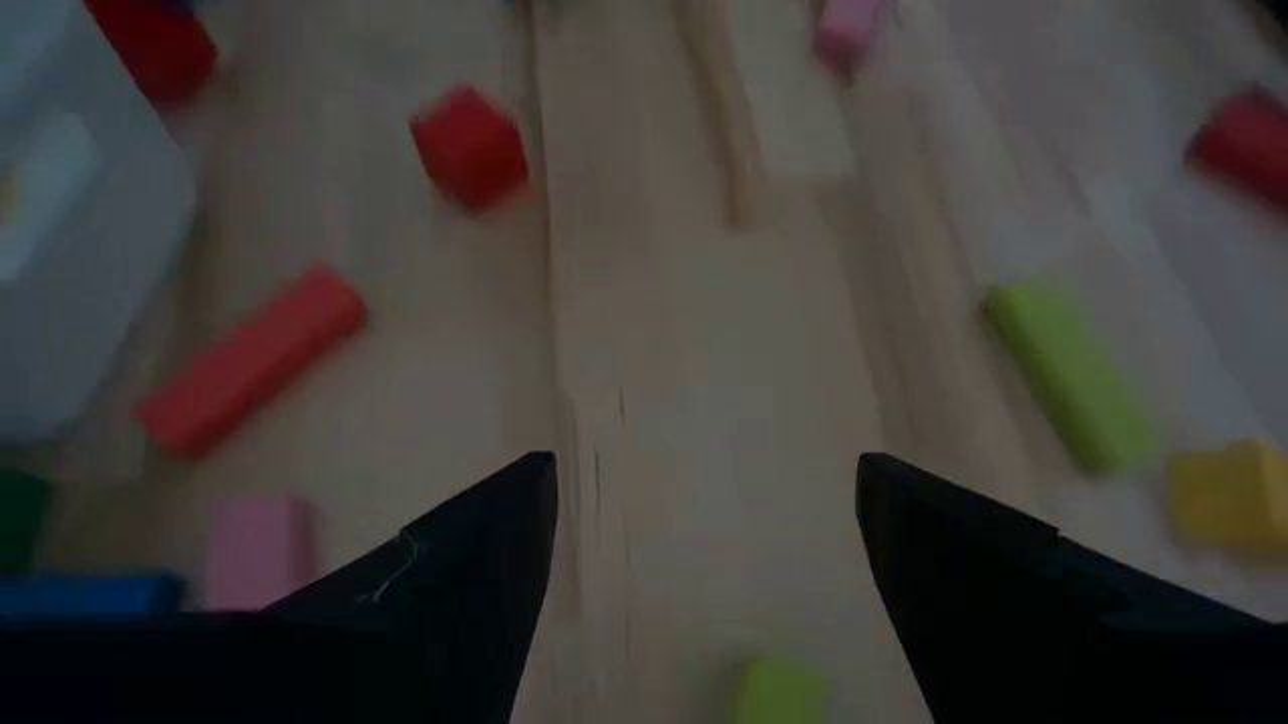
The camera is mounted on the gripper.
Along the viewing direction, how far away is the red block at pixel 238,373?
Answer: 21.5 cm
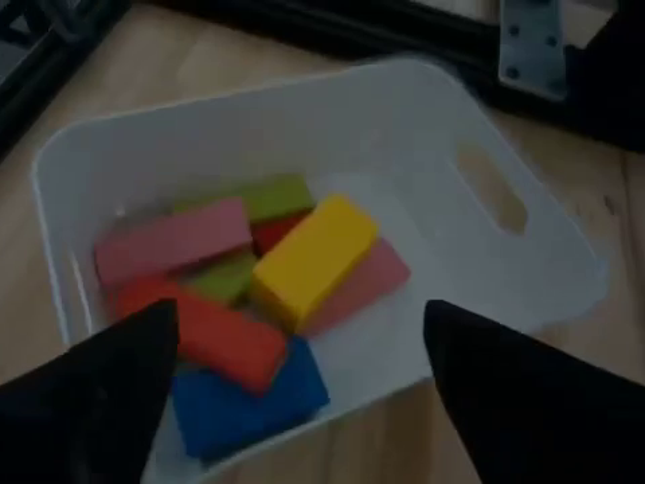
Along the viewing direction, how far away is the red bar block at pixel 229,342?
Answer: 16.8 cm
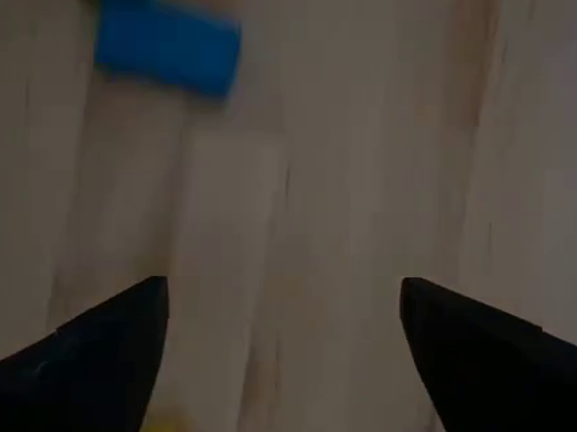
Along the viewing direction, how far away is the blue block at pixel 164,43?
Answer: 18.6 cm
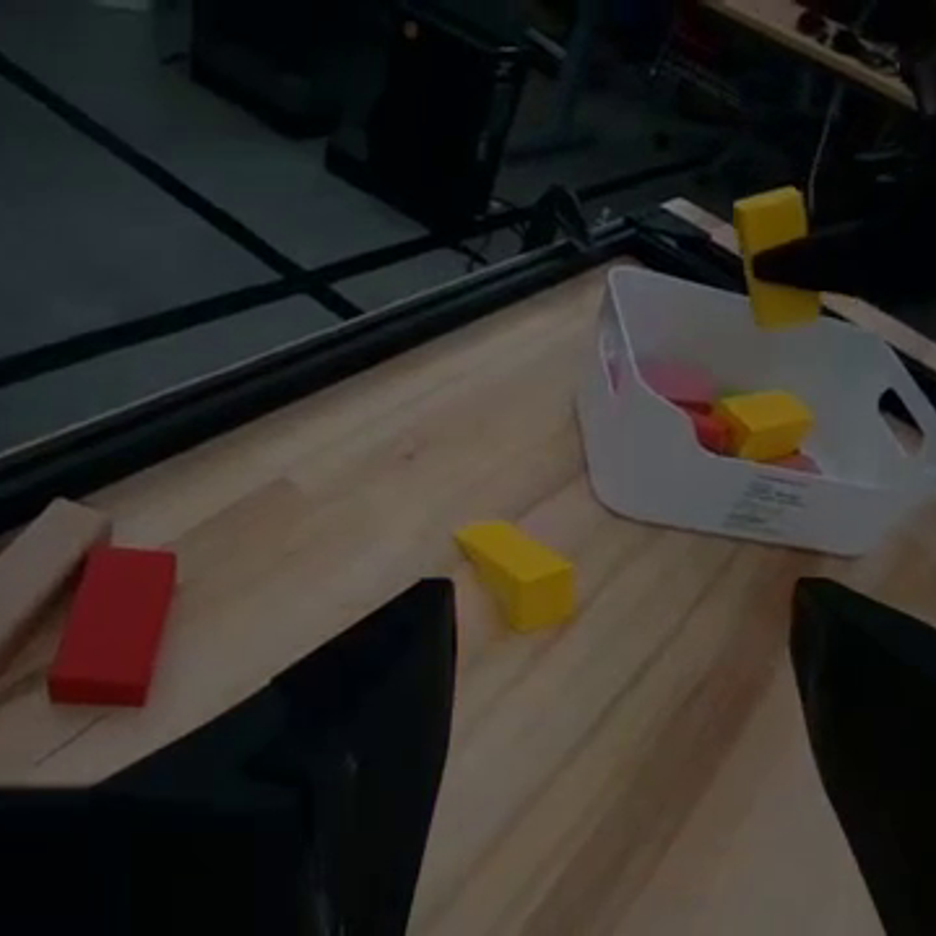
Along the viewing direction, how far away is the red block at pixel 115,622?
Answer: 30.1 cm
